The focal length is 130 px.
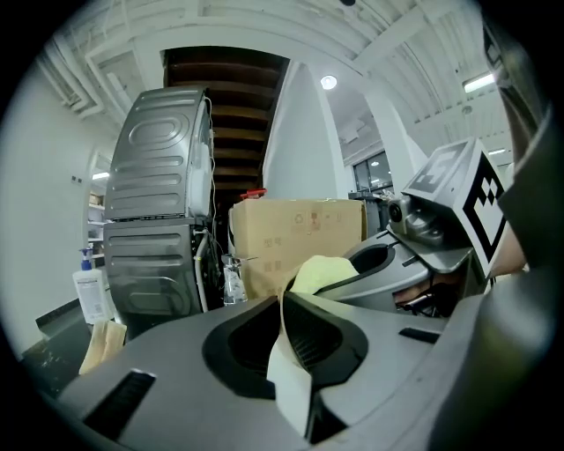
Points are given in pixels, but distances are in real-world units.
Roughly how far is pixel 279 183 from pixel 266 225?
132.6 centimetres

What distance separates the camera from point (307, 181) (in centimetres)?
103.4

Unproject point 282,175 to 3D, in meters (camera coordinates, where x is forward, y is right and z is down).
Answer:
(1.514, 0.009, -0.587)

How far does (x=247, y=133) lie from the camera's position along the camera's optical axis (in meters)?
1.43

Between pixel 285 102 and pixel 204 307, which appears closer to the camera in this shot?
pixel 204 307

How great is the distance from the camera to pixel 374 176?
434.3cm

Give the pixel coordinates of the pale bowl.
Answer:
(289, 388)

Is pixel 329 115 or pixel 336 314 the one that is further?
pixel 329 115

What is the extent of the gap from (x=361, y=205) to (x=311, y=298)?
586 mm

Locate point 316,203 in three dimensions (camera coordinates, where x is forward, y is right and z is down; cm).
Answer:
(44.9, 12.2, -7.4)

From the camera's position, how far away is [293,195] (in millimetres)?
1285

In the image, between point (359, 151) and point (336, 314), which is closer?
point (336, 314)

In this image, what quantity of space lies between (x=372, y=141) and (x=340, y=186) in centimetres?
488.1

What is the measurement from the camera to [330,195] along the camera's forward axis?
31.64 inches

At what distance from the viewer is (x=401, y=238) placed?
0.328ft

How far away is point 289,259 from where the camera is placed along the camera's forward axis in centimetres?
41.9

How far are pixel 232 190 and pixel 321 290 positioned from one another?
85.22 inches

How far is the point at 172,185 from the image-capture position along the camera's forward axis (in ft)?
1.58
